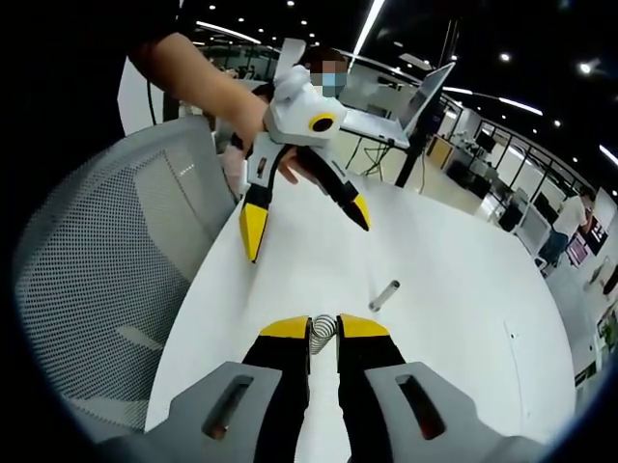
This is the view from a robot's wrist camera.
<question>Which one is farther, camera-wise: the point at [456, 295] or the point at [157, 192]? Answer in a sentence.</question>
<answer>For the point at [456, 295] versus the point at [157, 192], the deeper object is the point at [456, 295].</answer>
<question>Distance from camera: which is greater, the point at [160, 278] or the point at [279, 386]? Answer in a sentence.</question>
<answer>In this photo, of the point at [160, 278] and the point at [279, 386], the more distant one is the point at [160, 278].</answer>
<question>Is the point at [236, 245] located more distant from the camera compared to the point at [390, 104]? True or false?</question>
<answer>False</answer>
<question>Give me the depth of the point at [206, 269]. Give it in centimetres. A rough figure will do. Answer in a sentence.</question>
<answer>From the viewpoint of this photo, the point at [206, 269] is 23 centimetres away.</answer>
